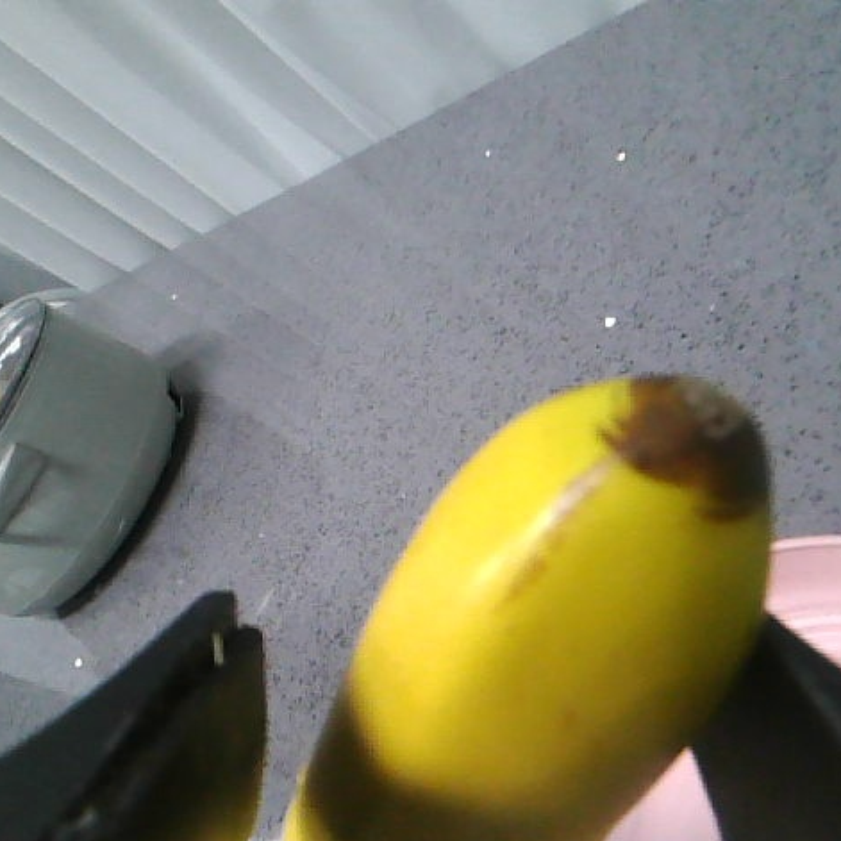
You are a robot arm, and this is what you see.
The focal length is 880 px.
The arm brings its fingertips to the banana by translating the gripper 0.01 metres right, 0.02 metres up and 0.03 metres back.
